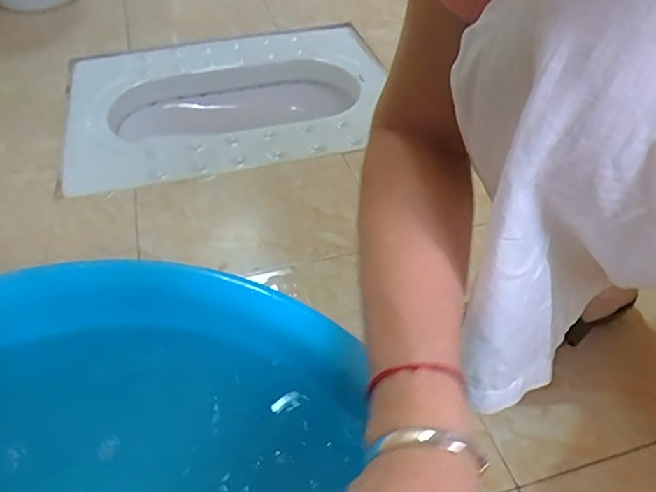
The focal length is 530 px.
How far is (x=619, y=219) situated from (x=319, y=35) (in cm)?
97.4

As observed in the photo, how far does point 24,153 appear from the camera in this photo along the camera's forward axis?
2.576 ft

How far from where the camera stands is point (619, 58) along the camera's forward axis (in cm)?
17.3

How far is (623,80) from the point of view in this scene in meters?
0.175

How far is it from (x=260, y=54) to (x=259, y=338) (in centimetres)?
81.7

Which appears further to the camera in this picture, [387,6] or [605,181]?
[387,6]

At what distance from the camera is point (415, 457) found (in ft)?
0.700

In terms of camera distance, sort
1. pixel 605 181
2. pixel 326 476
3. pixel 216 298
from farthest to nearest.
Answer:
pixel 216 298, pixel 326 476, pixel 605 181

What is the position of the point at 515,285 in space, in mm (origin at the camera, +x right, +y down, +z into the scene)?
(97, 20, 271)

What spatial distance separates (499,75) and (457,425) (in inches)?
5.85

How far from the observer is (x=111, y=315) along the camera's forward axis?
397 mm

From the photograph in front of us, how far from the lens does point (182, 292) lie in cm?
39.2

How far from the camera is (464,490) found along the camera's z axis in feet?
0.668

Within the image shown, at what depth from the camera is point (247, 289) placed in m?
0.378

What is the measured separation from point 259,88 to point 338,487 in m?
0.878

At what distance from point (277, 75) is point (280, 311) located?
79.3 cm

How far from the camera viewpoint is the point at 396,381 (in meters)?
0.247

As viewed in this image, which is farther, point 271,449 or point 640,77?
point 271,449

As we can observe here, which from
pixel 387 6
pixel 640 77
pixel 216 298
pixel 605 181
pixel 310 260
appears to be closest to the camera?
pixel 640 77

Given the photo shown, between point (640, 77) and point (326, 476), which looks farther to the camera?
point (326, 476)

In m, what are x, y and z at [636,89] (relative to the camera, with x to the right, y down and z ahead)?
(0.103, -0.052, 0.175)

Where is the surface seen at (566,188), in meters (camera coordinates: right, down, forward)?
(0.100, -0.024, 0.220)

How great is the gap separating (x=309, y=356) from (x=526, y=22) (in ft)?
0.803
